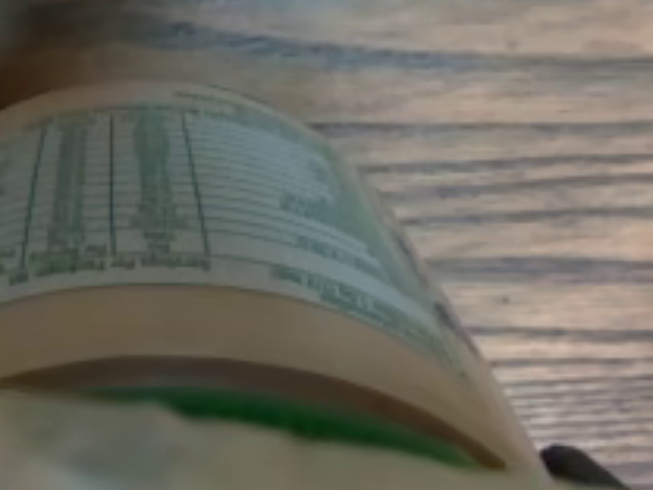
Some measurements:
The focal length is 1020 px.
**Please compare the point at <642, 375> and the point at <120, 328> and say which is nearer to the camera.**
The point at <120, 328>

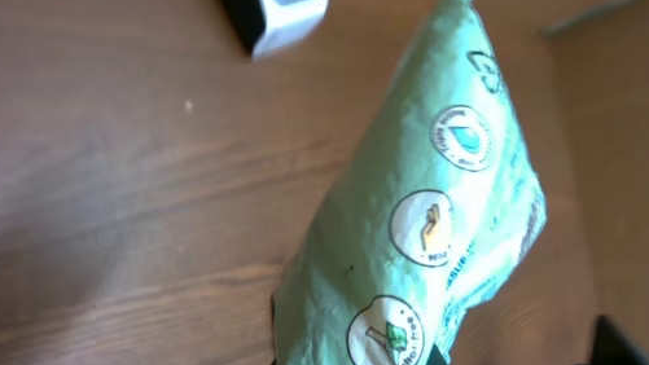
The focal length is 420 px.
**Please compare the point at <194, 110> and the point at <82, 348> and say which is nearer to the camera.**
The point at <82, 348>

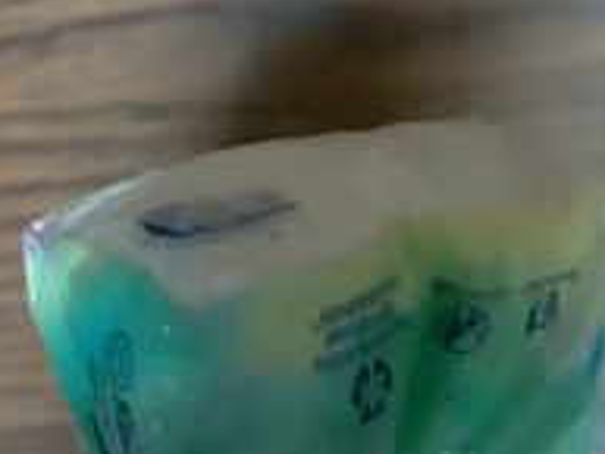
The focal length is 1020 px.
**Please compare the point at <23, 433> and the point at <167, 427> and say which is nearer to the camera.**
The point at <167, 427>

